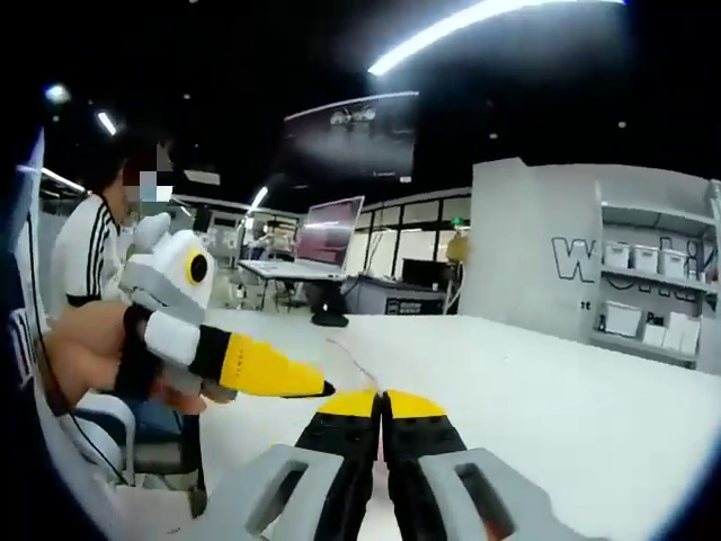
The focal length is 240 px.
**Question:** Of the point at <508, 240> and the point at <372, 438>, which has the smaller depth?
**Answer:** the point at <372, 438>

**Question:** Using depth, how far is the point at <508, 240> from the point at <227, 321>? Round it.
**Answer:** 9 ft

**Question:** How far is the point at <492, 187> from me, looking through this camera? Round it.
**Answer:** 9 ft

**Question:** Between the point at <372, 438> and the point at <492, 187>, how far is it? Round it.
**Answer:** 11 ft

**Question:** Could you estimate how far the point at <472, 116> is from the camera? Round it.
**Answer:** 6 ft

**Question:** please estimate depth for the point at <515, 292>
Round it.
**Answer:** 8 ft

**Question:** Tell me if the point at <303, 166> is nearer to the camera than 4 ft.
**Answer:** yes

